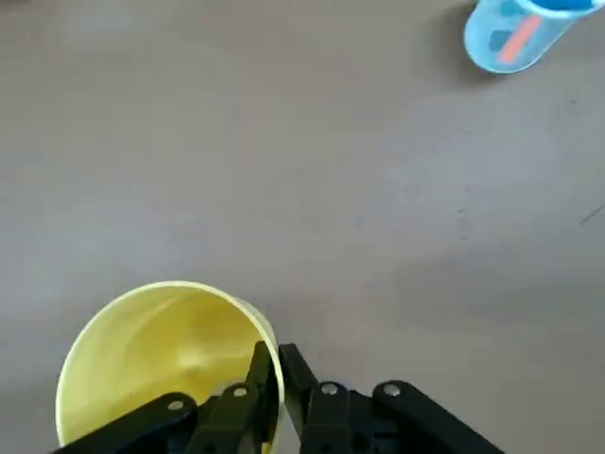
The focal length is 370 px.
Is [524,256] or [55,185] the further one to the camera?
[55,185]

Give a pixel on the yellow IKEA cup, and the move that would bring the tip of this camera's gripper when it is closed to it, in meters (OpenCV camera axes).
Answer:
(161,364), offset (-0.055, 0.006, 0.007)

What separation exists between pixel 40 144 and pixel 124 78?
12.8 cm

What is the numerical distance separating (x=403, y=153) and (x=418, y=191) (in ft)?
0.14

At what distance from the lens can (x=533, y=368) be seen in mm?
364

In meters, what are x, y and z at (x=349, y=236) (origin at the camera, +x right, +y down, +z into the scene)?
(0.048, 0.009, 0.388)

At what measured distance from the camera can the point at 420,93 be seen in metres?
0.38

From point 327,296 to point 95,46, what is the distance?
0.39m

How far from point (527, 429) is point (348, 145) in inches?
13.40

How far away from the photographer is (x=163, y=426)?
94 millimetres

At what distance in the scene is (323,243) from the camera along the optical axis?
15.37 inches

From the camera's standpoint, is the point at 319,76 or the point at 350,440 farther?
the point at 319,76

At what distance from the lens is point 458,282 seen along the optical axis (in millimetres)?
374

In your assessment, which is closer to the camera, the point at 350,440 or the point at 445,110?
the point at 350,440

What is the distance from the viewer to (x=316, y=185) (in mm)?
393

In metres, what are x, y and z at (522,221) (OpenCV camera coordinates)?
(0.222, -0.007, 0.369)

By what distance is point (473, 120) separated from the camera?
1.233 ft

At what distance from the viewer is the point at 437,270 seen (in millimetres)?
377
